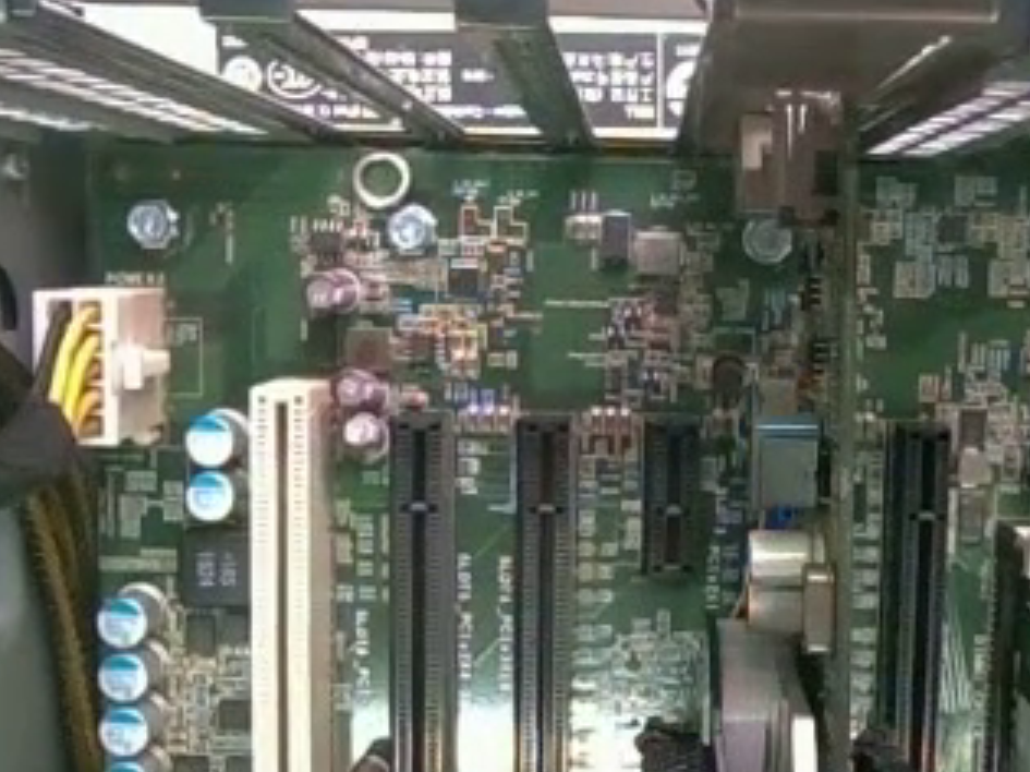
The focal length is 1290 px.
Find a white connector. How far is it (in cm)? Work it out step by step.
Position in the image: (119, 371)
Opposite edges: (101, 289), (101, 443)
Apparent size = 443 - 289 = 154 px
Actual size ≈ 2.3 cm
Distance from the camera = focal length × actual size / apparent size = 1290 × 2.3 / 154 = 19.3 cm
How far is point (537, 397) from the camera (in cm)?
21.4
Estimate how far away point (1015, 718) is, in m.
0.216
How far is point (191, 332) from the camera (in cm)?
21.0
